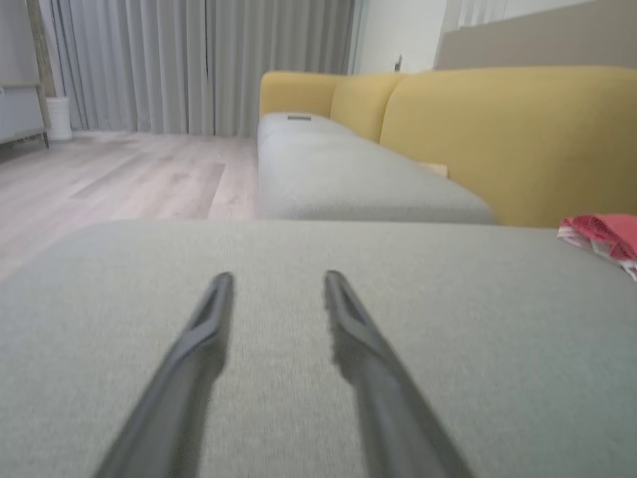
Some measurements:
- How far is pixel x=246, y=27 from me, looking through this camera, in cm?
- 336.1 centimeters
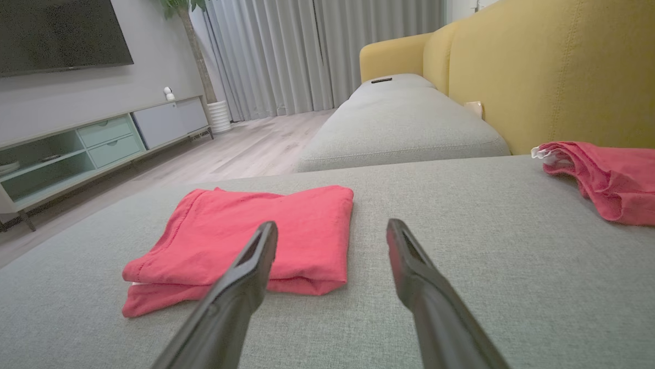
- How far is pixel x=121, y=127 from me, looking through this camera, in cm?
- 213.9 centimeters
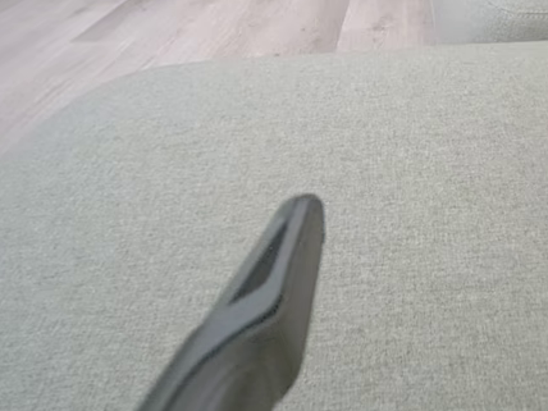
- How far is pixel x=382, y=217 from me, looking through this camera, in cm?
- 30.9 centimeters
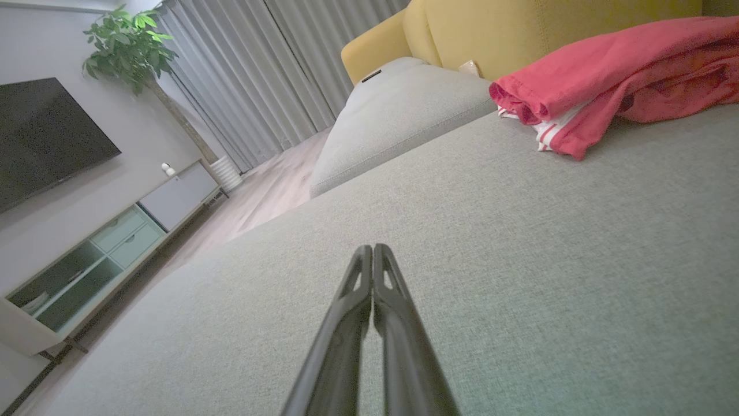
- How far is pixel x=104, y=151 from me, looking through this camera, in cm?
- 232.3 centimeters
